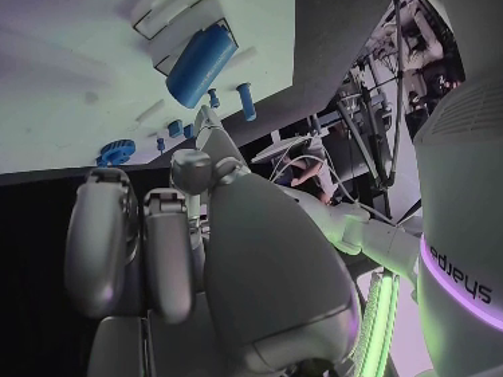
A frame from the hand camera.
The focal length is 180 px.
Query: What gripper opening do I need for the short blue cylinder at column 207, row 52? (in centimeters) Leave out the unit.
Result: 3.0
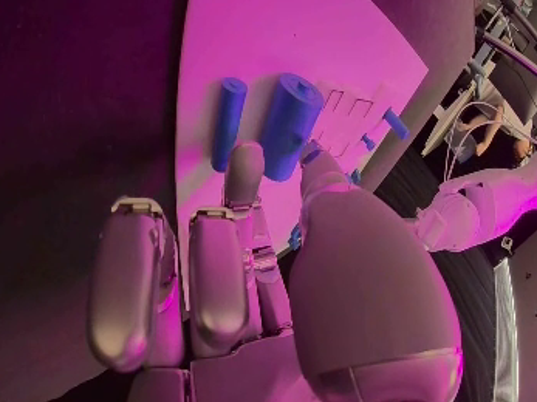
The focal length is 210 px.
Query: What gripper opening do I need for the thick blue cylinder at column 297, row 104? (in centimeters) Leave out the unit.
Result: 2.9
